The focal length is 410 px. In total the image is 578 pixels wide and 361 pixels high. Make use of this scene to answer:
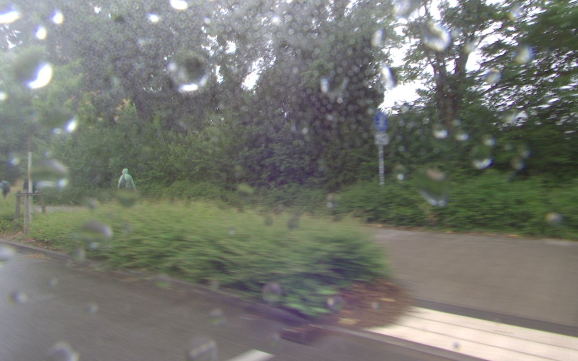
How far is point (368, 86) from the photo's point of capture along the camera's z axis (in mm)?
16301

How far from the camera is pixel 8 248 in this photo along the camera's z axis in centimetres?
939

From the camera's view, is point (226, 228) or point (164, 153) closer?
point (226, 228)

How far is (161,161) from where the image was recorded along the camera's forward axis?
18253mm

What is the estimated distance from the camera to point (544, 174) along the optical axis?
33.1 ft

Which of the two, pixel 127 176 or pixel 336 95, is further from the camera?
pixel 127 176

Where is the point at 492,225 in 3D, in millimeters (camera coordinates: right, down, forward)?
(4622, 988, 9376)

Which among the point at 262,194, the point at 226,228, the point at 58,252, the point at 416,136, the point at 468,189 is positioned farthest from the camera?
the point at 262,194

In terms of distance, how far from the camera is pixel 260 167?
14837 mm

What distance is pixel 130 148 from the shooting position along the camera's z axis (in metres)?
19.6

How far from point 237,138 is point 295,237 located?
11952mm

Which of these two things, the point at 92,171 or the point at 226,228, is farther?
the point at 92,171

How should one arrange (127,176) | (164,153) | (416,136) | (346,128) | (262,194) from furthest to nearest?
(164,153) → (127,176) → (262,194) → (346,128) → (416,136)

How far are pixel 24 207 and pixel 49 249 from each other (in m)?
5.11

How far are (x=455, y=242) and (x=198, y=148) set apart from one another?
38.7 ft

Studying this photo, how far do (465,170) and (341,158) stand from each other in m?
4.33

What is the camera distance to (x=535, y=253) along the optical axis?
290 inches

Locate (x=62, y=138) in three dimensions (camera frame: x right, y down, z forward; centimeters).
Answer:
(-1838, -327, 3302)

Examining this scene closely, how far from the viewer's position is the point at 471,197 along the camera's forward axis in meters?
9.60

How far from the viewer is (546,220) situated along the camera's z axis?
8.59m

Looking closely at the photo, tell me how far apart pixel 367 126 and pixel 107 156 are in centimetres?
1269

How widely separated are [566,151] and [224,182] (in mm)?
10695

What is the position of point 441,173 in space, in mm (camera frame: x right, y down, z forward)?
(3967, -178, 10722)
